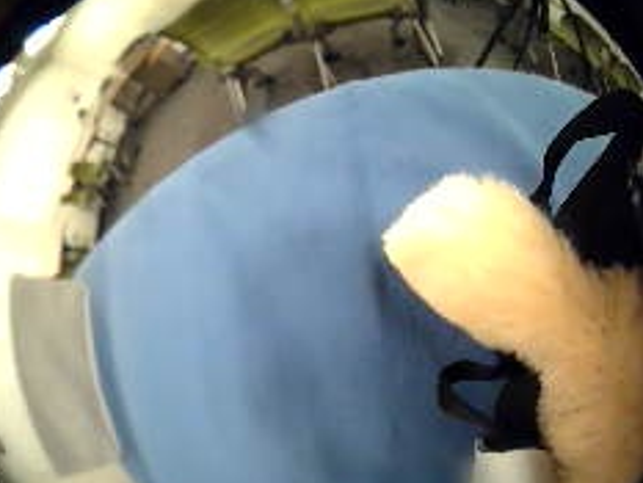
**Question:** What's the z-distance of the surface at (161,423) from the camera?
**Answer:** 11.7 cm

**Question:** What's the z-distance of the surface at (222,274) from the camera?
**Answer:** 11.4 cm

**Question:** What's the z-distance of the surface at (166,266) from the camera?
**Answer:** 13.4 cm

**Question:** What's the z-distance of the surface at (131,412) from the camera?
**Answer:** 13.5 cm

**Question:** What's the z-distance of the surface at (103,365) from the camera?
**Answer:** 16.9 cm

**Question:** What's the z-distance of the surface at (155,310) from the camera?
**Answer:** 13.3 cm

